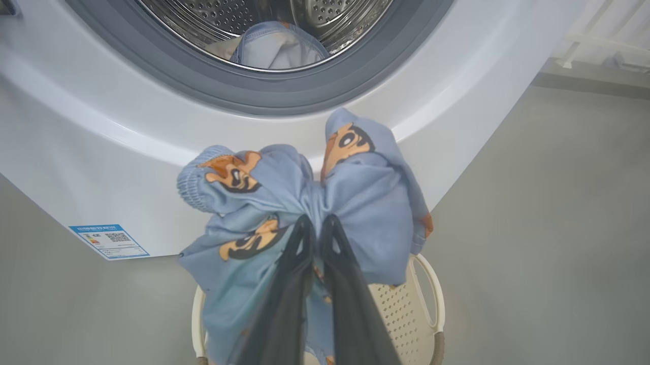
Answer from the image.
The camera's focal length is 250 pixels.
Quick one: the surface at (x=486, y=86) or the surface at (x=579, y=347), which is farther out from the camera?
surface at (x=579, y=347)

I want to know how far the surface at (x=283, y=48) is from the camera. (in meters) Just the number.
0.269

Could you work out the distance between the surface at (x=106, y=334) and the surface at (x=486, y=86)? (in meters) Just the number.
0.594

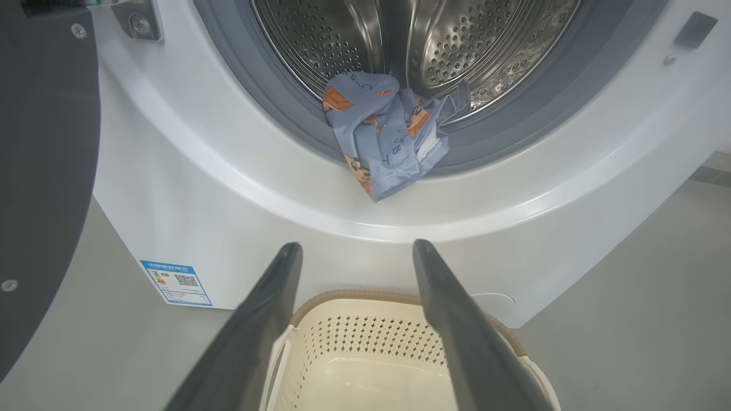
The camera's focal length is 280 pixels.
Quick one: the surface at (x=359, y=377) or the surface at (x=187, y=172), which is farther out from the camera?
surface at (x=359, y=377)

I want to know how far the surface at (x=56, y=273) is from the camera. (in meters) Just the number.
0.165

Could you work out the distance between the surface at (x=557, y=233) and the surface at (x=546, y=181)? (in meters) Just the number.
0.069

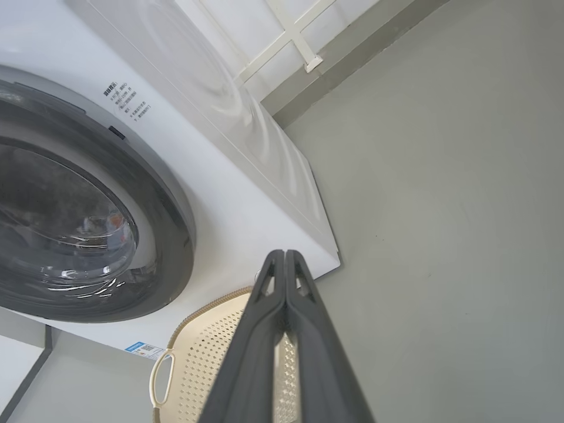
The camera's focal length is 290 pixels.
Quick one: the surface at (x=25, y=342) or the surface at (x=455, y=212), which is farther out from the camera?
surface at (x=25, y=342)

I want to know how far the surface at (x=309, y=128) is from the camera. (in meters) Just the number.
1.017

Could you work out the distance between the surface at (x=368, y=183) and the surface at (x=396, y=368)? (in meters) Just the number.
0.382

